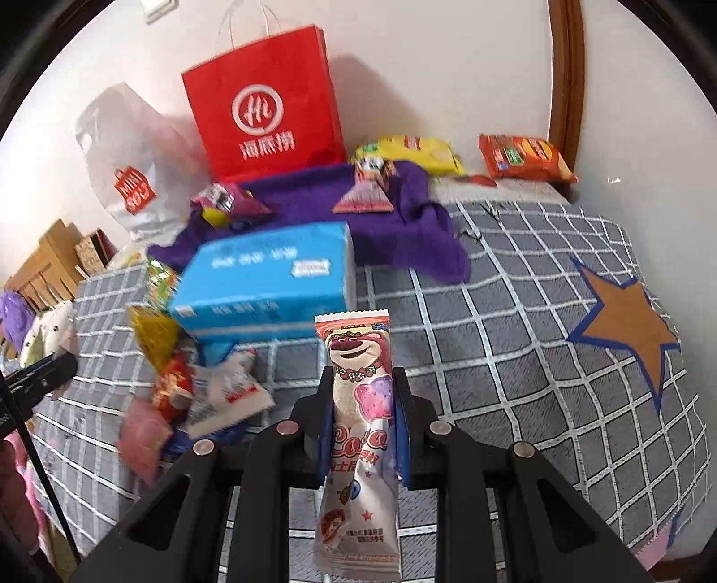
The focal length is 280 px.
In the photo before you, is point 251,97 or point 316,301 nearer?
point 316,301

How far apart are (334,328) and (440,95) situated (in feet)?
1.69

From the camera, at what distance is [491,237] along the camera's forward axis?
0.28m

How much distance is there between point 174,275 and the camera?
0.800 ft

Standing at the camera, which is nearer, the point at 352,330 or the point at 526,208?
the point at 352,330

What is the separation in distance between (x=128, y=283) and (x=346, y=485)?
0.44m

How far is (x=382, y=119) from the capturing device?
44.0cm

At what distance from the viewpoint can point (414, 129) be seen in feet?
1.49

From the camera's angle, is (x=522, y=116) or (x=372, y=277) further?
(x=522, y=116)

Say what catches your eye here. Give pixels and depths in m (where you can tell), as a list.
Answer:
- white plastic bag (130,166)
- blue tissue pack (269,274): 0.196 m
- yellow packet (417,153): 0.397 m
- purple cloth (314,202): 0.375 m
- red paper bag (265,103): 0.313 m
- long pink bear-print snack packet (361,404): 0.094 m

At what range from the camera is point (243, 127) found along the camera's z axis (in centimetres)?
34.0

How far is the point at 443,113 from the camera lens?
42.6 cm

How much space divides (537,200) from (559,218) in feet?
0.19

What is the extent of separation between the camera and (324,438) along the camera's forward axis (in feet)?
0.25

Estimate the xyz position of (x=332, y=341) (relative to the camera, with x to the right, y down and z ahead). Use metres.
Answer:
(-0.014, 0.016, 0.118)

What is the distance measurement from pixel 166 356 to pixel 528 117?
2.377 feet

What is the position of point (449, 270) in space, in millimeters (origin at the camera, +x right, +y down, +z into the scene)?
(80, -32, 249)

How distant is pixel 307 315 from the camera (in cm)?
19.8
